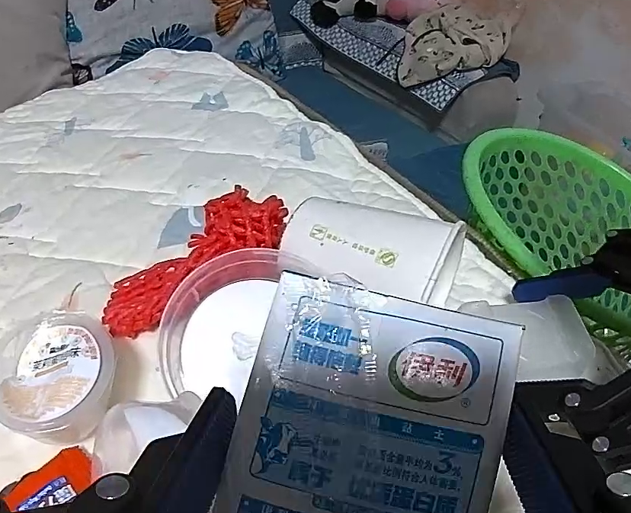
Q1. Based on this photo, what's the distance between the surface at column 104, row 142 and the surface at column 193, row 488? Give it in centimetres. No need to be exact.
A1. 38 cm.

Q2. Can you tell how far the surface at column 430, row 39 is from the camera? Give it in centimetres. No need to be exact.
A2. 101 cm.

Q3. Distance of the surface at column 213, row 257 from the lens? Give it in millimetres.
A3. 234 mm.

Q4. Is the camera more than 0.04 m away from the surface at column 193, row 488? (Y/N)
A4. Y.

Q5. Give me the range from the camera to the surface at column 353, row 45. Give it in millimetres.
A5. 1205 mm.

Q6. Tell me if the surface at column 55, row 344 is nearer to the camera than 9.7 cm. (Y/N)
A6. N.

